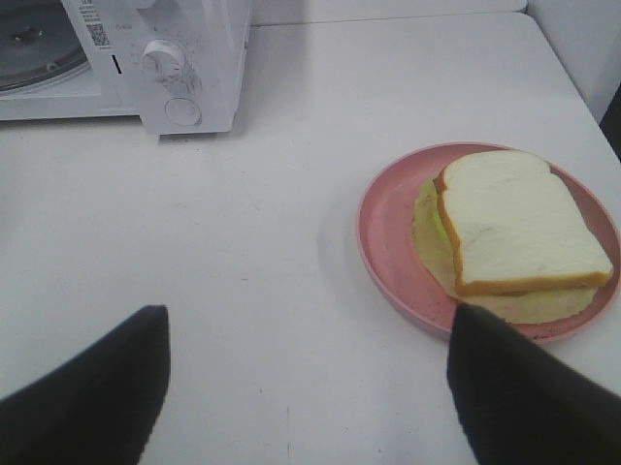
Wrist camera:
Prompt: Find the left/right offset of the plate at pixel (388, 232) relative to the tips of the gripper.
a. 0.076 meters to the right b. 0.076 meters to the left
Response: a

Prompt: Give the along-axis distance from the fingertip plane to the plate at pixel (388, 232).
a. 0.636 meters b. 1.363 meters c. 0.297 meters
Response: c

